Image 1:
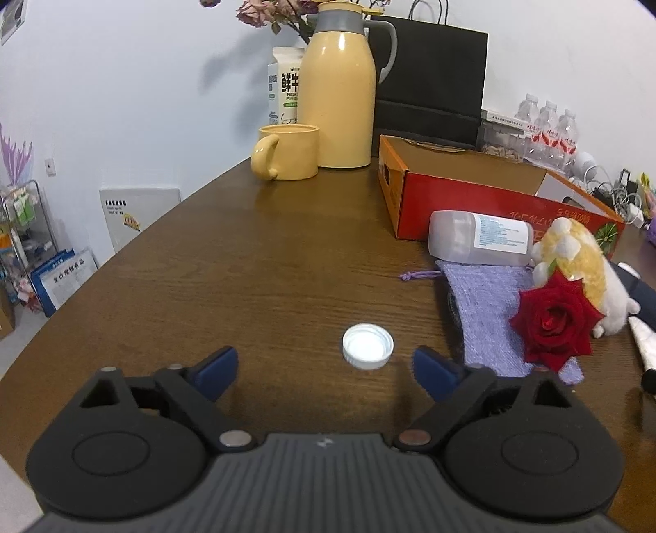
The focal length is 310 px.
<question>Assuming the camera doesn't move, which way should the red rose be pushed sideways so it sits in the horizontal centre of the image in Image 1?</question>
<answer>Left.</answer>
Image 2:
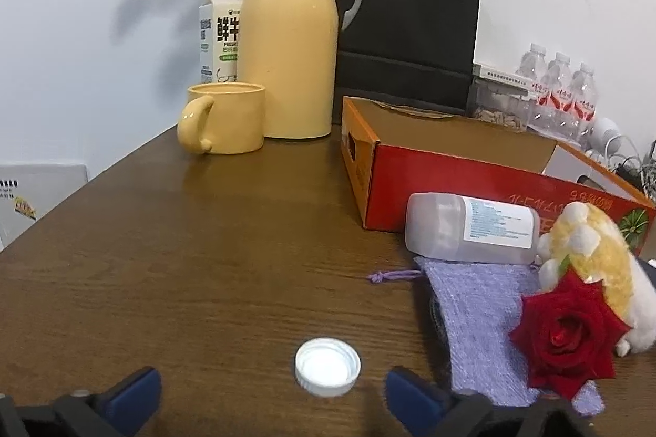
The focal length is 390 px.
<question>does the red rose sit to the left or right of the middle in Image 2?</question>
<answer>Right.</answer>
